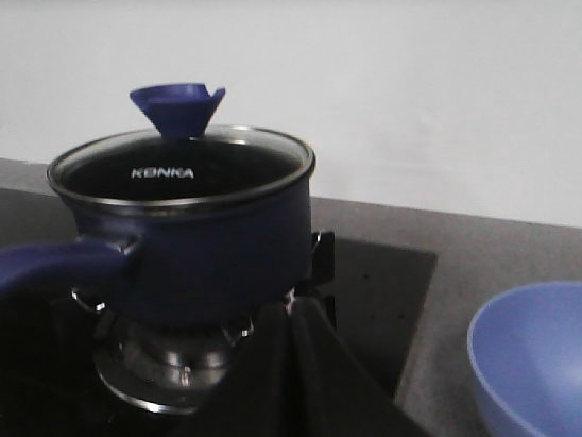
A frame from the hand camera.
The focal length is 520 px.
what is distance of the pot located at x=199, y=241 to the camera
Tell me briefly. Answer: About 0.296 m.
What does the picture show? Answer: A dark blue pot with a glass lid sits on a stove, with part of a blue bowl to the right and a pale wall behind.
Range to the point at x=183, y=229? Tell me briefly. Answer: It's roughly 0.290 m from the lens.
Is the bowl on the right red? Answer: No, the bowl on the right is blue.
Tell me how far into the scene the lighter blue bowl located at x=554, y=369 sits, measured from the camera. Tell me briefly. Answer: The lighter blue bowl located at x=554, y=369 sits about 0.342 m away.
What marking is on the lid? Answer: The lid has the word KONKA in white letters.
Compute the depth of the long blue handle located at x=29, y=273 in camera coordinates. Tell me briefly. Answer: 0.236 m or so.
